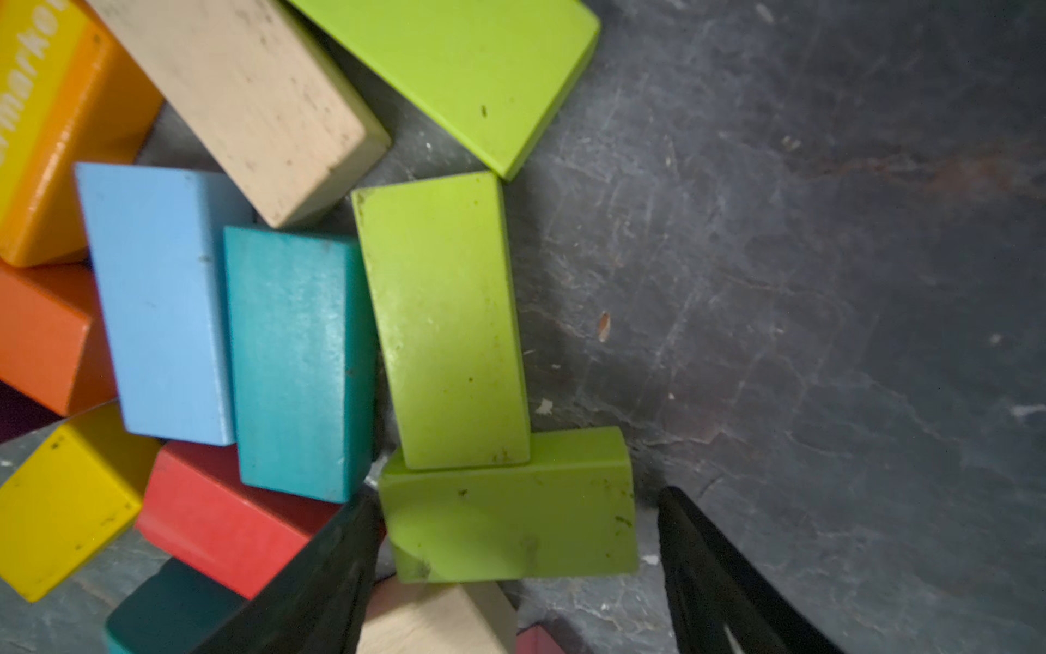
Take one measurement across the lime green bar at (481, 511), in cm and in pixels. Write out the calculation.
Physical size: about 5.9 cm
Edge pixels: (386, 520), (634, 498)
Size in pixels = sqrt((634 - 386)^2 + (520 - 498)^2) = 249 px
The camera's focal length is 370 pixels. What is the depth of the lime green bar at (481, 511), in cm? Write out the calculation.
Depth = focal length * physical size / size in pixels = 370 * 5.9 / 249 = 8.8 cm
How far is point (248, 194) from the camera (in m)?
0.076
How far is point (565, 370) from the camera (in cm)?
9.4
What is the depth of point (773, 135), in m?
0.078
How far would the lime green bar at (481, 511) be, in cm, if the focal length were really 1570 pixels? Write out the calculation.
Depth = focal length * physical size / size in pixels = 1570 * 5.9 / 249 = 37.2 cm
